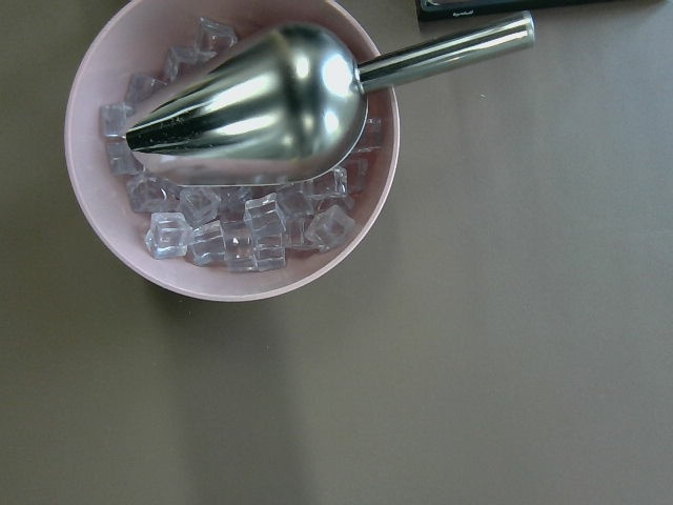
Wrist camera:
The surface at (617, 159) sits 38.0 centimetres from the camera.
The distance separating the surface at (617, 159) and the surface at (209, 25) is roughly 31.8 centimetres.
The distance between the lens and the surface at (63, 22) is 38.6 centimetres.
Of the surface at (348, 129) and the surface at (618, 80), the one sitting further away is the surface at (618, 80).
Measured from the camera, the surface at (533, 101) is 38.1 centimetres away.
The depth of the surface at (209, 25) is 31.9 centimetres.
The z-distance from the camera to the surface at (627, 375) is 37.7 centimetres.
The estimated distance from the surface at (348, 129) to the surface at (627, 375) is 29.1 centimetres.
